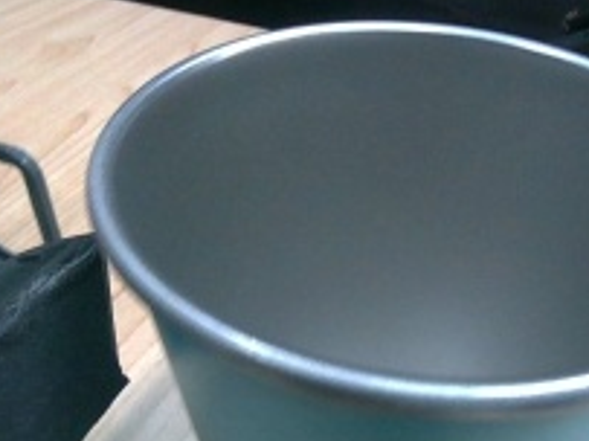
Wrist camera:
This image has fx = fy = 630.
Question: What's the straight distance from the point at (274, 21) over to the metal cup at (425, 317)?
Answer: 48.5 in

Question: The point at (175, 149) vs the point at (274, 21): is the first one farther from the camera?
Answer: no

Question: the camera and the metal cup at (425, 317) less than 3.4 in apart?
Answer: no

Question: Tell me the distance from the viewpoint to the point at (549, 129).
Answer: 4.4 in

